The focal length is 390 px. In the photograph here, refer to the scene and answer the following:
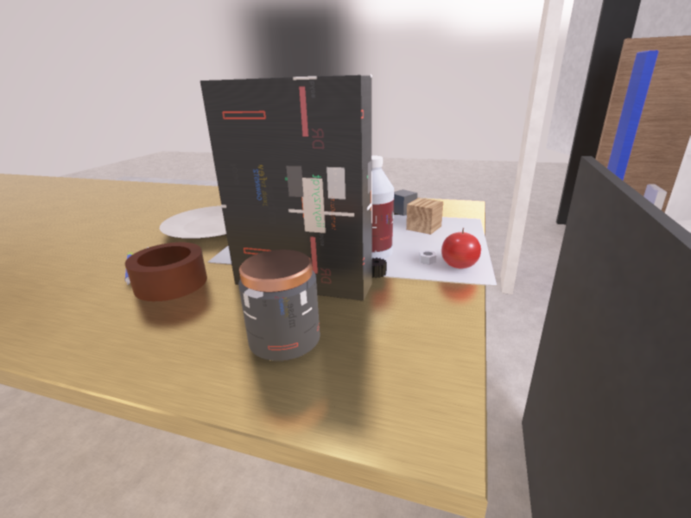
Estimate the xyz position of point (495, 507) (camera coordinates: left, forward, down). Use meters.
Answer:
(-0.374, 0.967, 0.620)

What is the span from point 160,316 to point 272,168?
0.251 meters

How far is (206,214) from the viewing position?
892 millimetres

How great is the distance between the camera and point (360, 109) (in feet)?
1.433

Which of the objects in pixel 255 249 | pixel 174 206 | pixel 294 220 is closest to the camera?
pixel 294 220

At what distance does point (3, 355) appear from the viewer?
0.458 m

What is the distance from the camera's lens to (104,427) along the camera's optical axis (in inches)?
48.35

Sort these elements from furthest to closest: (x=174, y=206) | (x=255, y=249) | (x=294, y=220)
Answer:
(x=174, y=206), (x=255, y=249), (x=294, y=220)

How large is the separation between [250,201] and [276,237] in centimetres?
6.1

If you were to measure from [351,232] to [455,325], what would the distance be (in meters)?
0.177

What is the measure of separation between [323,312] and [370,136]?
0.236m

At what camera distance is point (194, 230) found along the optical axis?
0.805 meters

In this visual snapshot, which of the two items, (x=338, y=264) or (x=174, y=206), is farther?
(x=174, y=206)

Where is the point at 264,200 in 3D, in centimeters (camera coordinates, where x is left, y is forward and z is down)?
(10.9, 52.2, -7.9)

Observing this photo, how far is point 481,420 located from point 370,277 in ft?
0.883

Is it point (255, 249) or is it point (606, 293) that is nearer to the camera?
point (255, 249)

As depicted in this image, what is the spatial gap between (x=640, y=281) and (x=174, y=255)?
2.222ft

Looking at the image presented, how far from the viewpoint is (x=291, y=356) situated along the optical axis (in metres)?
0.426

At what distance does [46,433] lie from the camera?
3.981 ft

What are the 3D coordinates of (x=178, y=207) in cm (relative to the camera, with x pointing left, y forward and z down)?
(42.3, 98.0, -13.0)

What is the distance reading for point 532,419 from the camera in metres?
1.053

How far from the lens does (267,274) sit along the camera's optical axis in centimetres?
39.9
